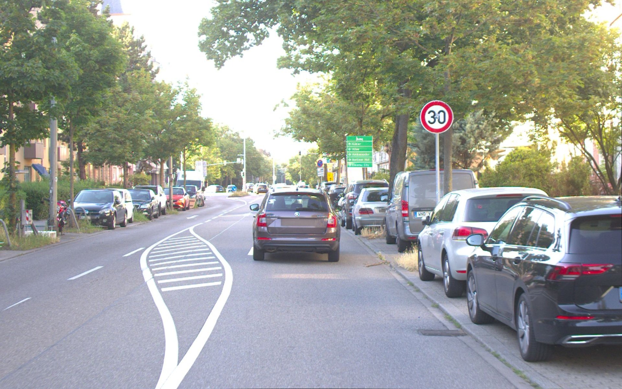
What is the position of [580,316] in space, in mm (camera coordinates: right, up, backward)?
(2205, -1017, -9018)

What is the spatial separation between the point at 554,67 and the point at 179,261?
26.0ft

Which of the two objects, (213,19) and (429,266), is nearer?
(429,266)

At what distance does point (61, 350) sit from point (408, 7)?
12.8m

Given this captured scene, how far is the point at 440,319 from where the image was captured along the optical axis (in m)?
13.4

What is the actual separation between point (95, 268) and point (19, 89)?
33.2 feet

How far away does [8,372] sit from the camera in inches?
354

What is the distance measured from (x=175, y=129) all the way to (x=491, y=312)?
49413 millimetres

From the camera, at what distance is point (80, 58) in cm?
3068

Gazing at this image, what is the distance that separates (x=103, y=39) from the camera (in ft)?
122

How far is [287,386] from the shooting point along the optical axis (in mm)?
8609

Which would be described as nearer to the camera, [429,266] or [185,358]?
[185,358]

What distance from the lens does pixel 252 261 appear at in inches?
854

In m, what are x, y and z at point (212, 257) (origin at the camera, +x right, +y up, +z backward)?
(-1.97, -1.35, -22.54)

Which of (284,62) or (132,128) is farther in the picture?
(132,128)

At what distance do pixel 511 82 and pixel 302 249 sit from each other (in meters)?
5.01

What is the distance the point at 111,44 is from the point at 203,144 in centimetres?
3714

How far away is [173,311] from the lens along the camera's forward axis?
13.2 m

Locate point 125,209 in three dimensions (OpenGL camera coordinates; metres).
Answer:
(-6.66, -0.68, -40.29)

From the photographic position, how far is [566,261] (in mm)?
9331

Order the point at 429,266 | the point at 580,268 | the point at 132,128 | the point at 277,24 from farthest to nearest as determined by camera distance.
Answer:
1. the point at 132,128
2. the point at 277,24
3. the point at 429,266
4. the point at 580,268

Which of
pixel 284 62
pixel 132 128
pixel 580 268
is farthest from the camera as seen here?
pixel 132 128

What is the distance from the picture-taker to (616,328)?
9028mm
